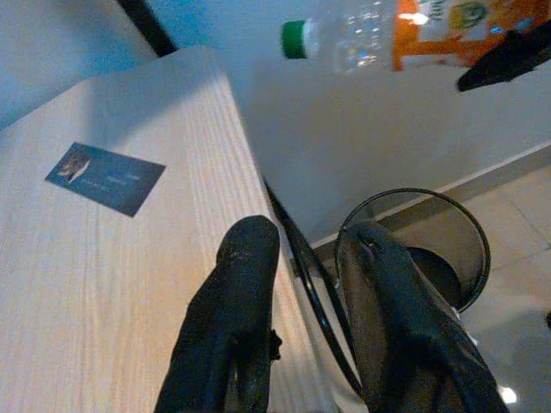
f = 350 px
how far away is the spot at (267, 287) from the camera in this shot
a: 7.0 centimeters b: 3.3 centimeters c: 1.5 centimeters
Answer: a: 7.0 centimeters
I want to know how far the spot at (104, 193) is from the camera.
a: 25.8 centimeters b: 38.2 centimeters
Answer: a: 25.8 centimeters
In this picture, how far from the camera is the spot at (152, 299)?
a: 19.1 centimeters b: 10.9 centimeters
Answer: a: 19.1 centimeters
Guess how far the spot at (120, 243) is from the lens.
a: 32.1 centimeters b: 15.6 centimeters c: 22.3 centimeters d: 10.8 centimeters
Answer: c: 22.3 centimeters
